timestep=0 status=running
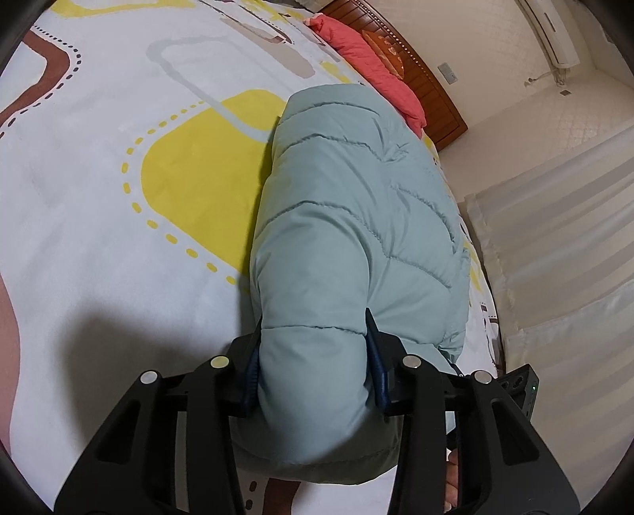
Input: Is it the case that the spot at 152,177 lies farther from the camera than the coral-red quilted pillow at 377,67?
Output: No.
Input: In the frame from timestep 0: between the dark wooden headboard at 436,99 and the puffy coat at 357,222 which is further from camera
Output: The dark wooden headboard.
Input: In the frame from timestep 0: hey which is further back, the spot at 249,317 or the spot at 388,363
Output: The spot at 249,317.
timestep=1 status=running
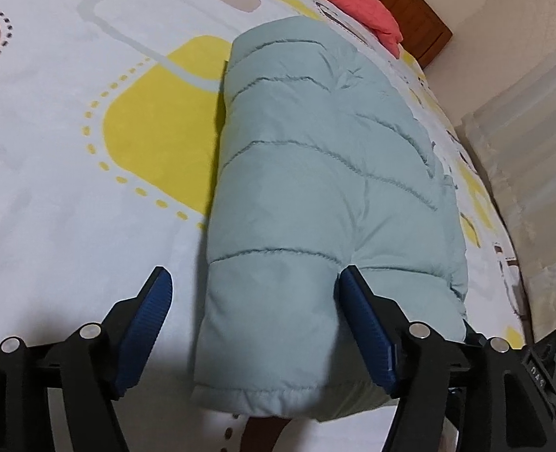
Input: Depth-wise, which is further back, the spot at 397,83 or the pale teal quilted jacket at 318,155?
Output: The spot at 397,83.
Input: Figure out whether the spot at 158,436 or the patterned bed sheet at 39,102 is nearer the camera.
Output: The spot at 158,436.
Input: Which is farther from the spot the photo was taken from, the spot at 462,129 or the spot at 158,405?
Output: The spot at 462,129.
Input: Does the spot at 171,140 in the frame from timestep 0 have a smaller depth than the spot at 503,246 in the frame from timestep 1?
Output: Yes.
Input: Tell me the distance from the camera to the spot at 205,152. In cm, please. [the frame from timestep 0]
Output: Approximately 13.4 centimetres.
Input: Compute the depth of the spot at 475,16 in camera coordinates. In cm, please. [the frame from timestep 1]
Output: Approximately 123.5 centimetres.
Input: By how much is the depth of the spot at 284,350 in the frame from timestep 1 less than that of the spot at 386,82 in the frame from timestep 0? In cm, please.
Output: 88.4 centimetres.
